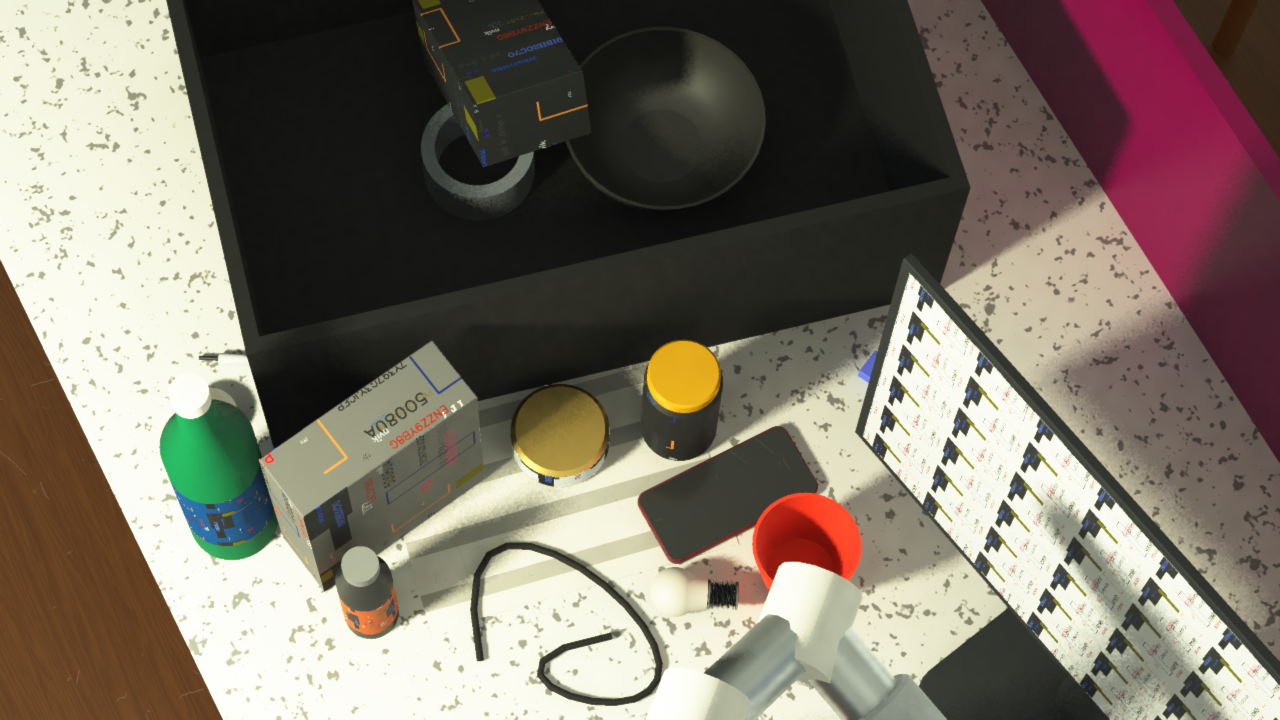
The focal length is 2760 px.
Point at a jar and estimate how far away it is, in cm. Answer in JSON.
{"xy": [681, 400], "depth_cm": 226.6}
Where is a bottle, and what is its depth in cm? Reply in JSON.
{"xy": [216, 472], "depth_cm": 215.9}
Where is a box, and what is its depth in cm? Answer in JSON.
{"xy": [376, 463], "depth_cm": 216.6}
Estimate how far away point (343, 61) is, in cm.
251.7
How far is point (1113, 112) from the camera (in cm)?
239.1
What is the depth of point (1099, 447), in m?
2.399
